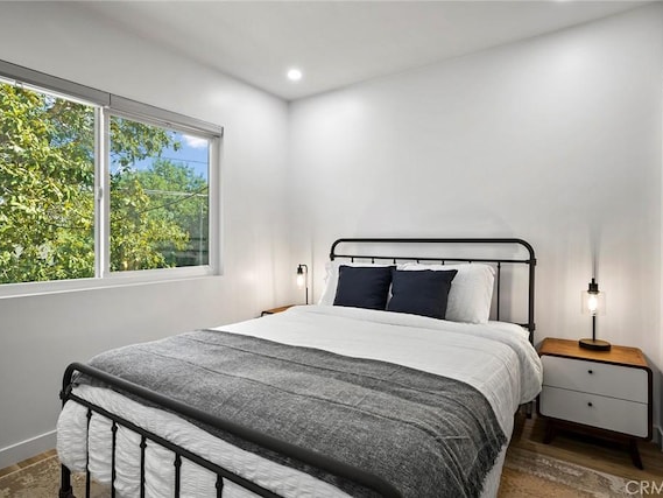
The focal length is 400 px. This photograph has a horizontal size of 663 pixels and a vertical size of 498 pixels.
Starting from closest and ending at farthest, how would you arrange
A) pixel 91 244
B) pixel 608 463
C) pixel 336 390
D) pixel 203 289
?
pixel 336 390
pixel 608 463
pixel 91 244
pixel 203 289

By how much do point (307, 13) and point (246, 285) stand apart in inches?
88.9

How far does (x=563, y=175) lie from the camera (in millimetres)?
2794

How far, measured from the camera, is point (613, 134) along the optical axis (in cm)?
263

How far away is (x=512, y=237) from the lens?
117 inches

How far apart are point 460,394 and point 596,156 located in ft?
6.87

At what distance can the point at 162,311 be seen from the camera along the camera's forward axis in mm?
3007

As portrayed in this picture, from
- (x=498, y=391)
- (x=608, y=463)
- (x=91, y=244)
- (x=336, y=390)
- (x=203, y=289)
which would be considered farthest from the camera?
(x=203, y=289)

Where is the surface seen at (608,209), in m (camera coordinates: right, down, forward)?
(1.81, -0.26, 2.65)

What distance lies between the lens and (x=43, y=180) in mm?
2448

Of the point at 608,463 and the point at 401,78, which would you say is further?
the point at 401,78

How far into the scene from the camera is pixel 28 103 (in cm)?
239

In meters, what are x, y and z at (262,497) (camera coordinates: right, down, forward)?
(-0.19, 0.68, 1.09)

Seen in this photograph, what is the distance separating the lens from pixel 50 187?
2480mm

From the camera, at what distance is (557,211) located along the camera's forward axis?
2.81 meters

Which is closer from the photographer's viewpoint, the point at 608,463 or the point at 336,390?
the point at 336,390

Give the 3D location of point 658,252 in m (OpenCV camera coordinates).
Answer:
(2.02, 0.02, 2.51)

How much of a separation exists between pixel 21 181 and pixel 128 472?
1.87 metres

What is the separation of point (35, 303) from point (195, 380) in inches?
56.7

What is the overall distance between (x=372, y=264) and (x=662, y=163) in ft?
6.82

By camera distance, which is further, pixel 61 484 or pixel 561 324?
pixel 561 324

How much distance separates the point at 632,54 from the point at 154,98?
10.7 feet

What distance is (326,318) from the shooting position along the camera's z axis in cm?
276
